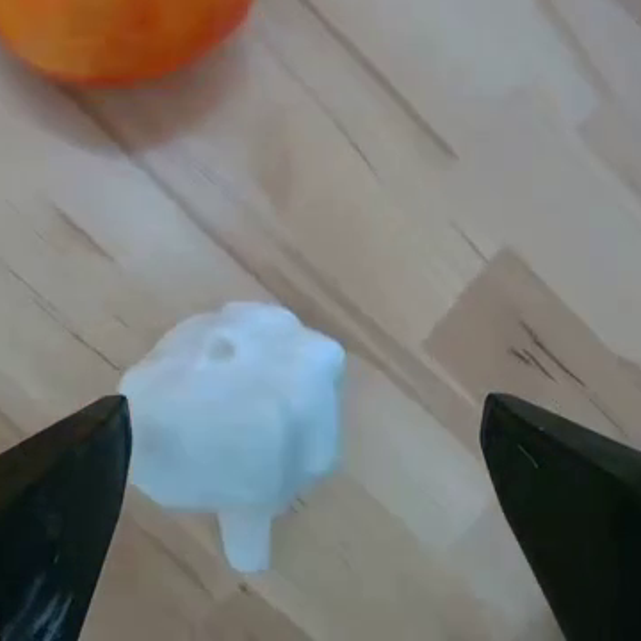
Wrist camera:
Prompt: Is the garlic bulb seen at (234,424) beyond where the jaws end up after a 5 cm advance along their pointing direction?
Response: No

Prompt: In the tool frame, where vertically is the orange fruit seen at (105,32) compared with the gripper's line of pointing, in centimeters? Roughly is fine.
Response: Up: 7 cm

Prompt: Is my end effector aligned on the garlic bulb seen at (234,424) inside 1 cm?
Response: No

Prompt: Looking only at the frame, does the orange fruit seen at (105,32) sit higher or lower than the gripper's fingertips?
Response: Higher

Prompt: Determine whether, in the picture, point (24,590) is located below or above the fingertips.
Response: Below

